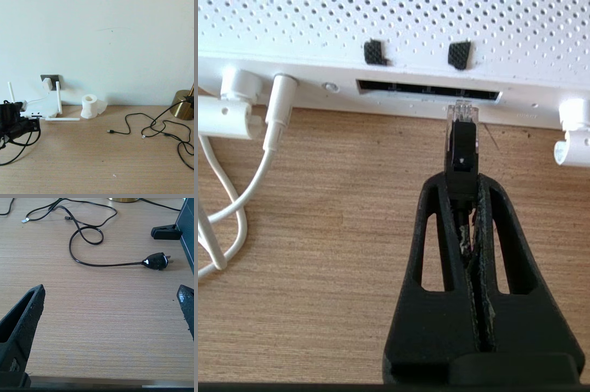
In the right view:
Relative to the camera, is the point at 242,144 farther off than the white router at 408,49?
Yes.
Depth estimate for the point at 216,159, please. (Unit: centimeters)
Roughly 17.5 cm.
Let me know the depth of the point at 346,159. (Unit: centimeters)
Roughly 17.2 cm.
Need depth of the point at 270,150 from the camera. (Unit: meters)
Roughly 0.146 m.
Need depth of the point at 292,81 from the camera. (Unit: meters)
Roughly 0.153 m.
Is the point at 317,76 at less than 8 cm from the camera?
No.
